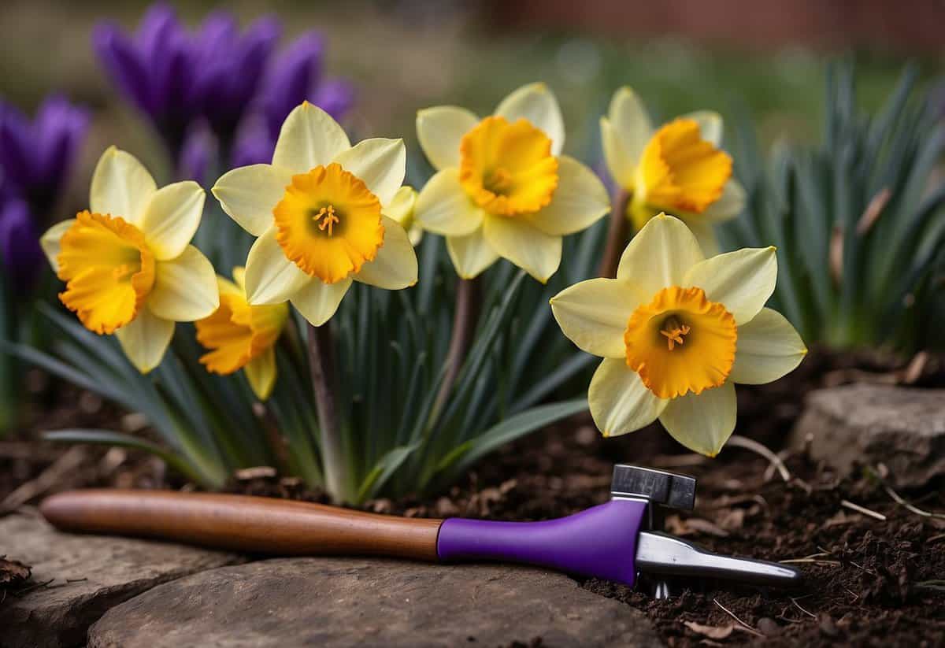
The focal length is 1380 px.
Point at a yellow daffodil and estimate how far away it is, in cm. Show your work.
Location: (677, 335)
Endpoints: (583, 349), (783, 317)
Size in pixels = sqrt((783 - 583)**2 + (349 - 317)**2) = 203 px
Real size ~ 7.2 cm
Depth = focal length * real size / size in pixels = 1380 * 7.2 / 203 = 48.9 cm
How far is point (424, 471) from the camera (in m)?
0.574
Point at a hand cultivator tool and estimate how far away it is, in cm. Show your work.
Location: (421, 538)
Endpoints: (47, 510), (795, 572)
Size in pixels = sqrt((795 - 47)**2 + (572 - 510)**2) = 751 px
Real size ~ 27.6 cm
Depth = focal length * real size / size in pixels = 1380 * 27.6 / 751 = 50.7 cm
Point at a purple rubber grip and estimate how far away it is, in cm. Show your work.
Location: (554, 542)
Endpoints: (436, 542), (635, 539)
Size in pixels = sqrt((635 - 436)**2 + (542 - 539)**2) = 199 px
Real size ~ 7.2 cm
Depth = focal length * real size / size in pixels = 1380 * 7.2 / 199 = 49.9 cm
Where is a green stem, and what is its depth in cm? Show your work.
Location: (327, 411)
Endpoints: (316, 326), (339, 501)
Size in pixels = sqrt((339 - 316)**2 + (501 - 326)**2) = 177 px
Real size ~ 7.0 cm
Depth = focal length * real size / size in pixels = 1380 * 7.0 / 177 = 54.6 cm
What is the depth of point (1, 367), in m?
0.730
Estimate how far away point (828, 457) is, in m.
0.596
